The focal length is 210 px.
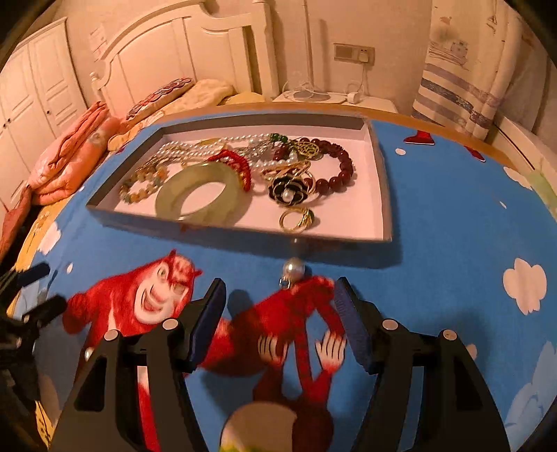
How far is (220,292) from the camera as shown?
10.1cm

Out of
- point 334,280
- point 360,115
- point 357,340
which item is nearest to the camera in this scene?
point 357,340

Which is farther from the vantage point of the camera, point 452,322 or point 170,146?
point 170,146

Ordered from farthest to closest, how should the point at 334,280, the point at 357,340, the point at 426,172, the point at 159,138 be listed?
the point at 159,138 > the point at 426,172 > the point at 334,280 > the point at 357,340

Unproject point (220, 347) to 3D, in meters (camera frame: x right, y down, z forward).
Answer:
(-0.035, 0.069, 0.109)

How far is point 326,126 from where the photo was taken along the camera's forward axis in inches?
8.82

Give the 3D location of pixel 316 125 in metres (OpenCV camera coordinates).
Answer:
(0.042, -0.121, 0.227)

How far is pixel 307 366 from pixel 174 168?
246 millimetres

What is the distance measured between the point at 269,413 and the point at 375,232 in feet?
0.43

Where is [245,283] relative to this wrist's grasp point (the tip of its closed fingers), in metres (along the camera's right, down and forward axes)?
(-0.023, -0.002, 0.005)

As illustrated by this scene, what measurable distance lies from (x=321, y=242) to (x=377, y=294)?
50 millimetres

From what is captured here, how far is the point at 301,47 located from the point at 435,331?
1.06 m

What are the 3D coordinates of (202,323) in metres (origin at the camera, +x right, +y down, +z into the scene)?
(-0.031, 0.037, 0.076)

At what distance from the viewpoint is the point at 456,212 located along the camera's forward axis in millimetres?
149

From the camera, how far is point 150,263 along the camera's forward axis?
0.493 ft

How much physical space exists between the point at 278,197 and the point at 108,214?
16.5 cm

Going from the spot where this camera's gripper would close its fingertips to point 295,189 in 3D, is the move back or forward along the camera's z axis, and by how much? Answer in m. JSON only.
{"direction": "forward", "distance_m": 0.024}

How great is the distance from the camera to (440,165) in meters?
0.19

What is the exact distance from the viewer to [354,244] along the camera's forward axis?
0.370ft

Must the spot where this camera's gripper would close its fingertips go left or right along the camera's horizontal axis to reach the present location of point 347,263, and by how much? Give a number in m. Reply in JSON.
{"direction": "right", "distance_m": 0.042}

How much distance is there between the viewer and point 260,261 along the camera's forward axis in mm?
143

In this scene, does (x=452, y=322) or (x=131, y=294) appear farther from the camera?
(x=131, y=294)

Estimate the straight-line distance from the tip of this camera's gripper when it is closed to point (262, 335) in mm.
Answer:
31

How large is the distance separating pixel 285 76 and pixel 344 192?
0.95 meters

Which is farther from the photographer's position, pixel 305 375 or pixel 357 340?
pixel 305 375

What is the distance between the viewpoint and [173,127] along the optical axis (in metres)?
0.26

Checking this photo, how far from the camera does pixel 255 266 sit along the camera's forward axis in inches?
5.55
